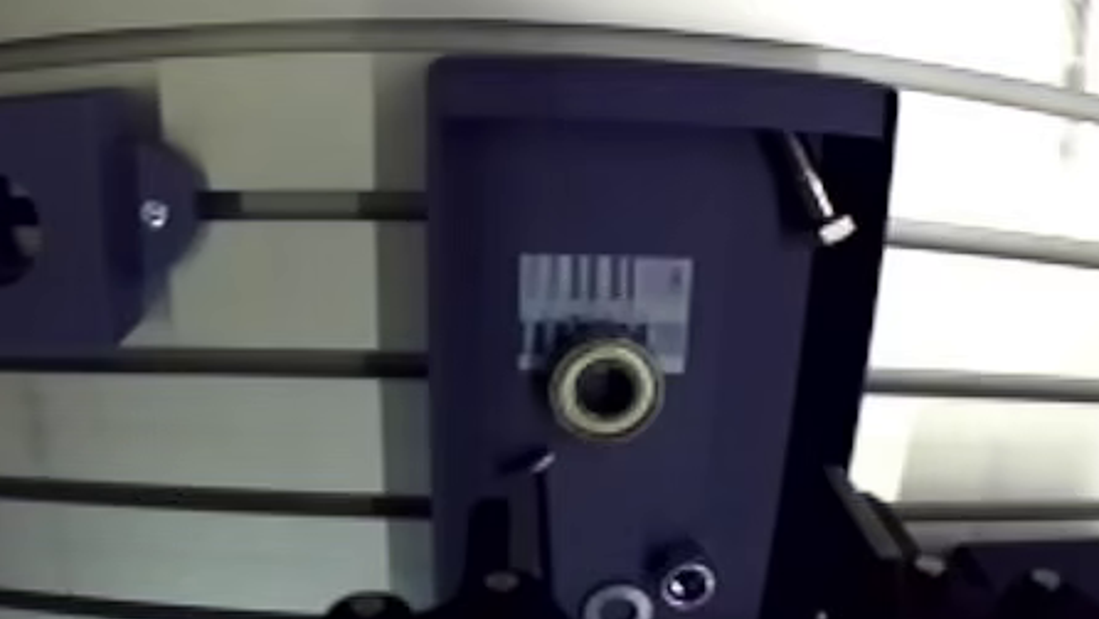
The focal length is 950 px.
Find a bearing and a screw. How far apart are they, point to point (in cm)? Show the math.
Bearing: at (602, 388), depth ≈ 28.3 cm
Screw: at (819, 191), depth ≈ 25.1 cm
Offset in the image plane ≈ 8.1 cm
Depth offset = 28.3 − 25.1 = 3.2 cm
Straight-line distance = √(offset in the image plane² + depth offset²) = √(8.1² + 3.2²) = 8.7 cm
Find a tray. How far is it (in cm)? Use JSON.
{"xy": [705, 205], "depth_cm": 26.5}
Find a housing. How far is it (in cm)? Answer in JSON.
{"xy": [18, 218], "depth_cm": 26.7}
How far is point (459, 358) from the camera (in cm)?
27.8
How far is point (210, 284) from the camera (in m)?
0.279
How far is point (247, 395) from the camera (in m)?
0.294
